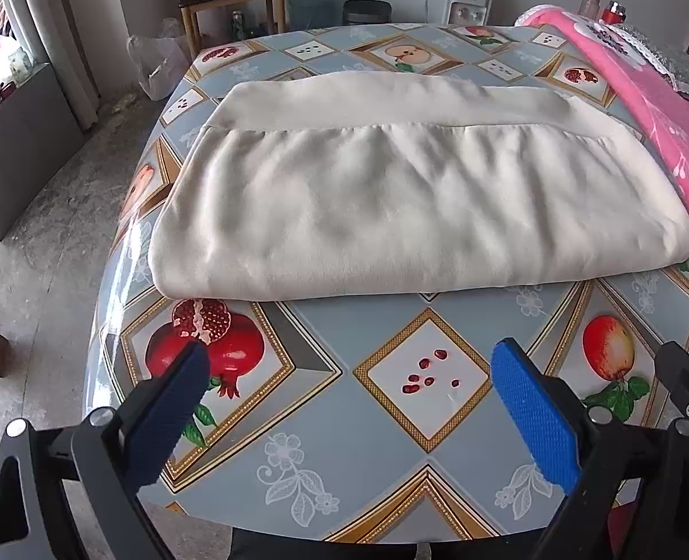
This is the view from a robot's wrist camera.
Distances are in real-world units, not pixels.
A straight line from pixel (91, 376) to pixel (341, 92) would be thirty-four centimetres long.
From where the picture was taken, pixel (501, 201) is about twenty-four centimetres away.
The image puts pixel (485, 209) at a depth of twenty-four centimetres.
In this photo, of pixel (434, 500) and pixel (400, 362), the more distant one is pixel (400, 362).
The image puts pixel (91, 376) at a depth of twenty-one centimetres.
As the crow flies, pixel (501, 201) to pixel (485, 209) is two centimetres.
